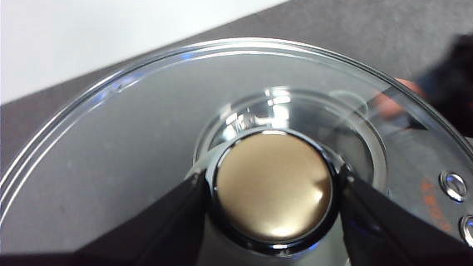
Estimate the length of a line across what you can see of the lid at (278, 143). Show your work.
True size: about 21.2 cm
Opposite edges: (26, 146), (467, 142)
Size in the image = sqrt((467 - 26)^2 + (146 - 142)^2) = 441 px
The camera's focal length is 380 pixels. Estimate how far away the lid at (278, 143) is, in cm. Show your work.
Distance from the camera = focal length * true size / size in the image = 380 * 21.2 / 441 = 18.3 cm
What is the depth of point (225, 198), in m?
0.111
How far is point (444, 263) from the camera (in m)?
0.066
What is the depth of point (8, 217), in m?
0.163
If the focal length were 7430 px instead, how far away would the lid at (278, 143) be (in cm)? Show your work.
Distance from the camera = focal length * true size / size in the image = 7430 * 21.2 / 441 = 357.2 cm
